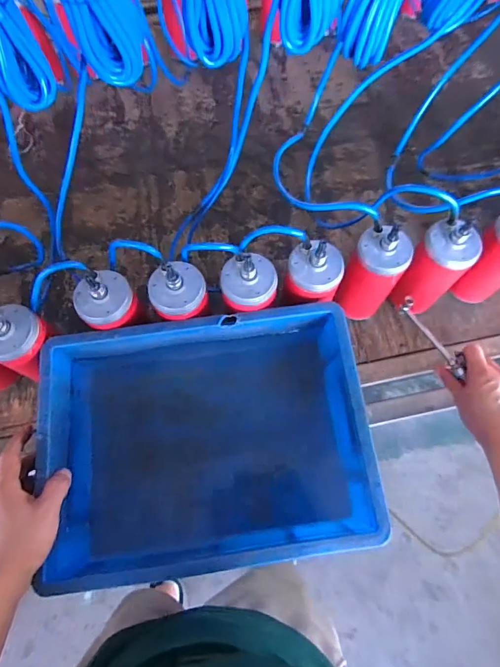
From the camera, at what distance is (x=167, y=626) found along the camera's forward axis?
0.462 m

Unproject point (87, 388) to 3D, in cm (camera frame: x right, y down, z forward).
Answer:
(-24.2, 8.1, 58.8)

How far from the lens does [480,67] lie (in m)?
0.827

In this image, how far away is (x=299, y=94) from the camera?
33.38 inches

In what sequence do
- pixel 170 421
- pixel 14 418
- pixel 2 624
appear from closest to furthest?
pixel 2 624 < pixel 170 421 < pixel 14 418

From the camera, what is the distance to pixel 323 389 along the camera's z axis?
61.1 centimetres

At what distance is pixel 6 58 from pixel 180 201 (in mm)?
399

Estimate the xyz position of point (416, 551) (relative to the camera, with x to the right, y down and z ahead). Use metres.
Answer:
(0.514, 0.671, 1.216)

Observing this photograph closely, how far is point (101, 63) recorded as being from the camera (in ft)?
1.326

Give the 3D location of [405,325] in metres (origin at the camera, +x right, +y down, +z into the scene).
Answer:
(0.264, -0.014, 0.672)

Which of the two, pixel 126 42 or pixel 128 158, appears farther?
pixel 128 158

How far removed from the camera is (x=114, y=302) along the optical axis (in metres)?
0.505

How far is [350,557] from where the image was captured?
1.210 meters

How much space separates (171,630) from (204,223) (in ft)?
2.030

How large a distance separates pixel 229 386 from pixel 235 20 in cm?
44.9

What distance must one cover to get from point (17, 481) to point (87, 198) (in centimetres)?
54.2

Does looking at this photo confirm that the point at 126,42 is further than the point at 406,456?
No

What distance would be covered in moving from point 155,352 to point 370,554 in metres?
1.071

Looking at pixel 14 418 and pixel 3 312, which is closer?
pixel 3 312

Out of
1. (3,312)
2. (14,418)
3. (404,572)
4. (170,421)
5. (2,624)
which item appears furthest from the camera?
(404,572)

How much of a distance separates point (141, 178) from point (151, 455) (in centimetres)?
52.3

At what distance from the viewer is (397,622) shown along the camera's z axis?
1.176 meters

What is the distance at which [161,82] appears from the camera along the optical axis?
0.865 metres
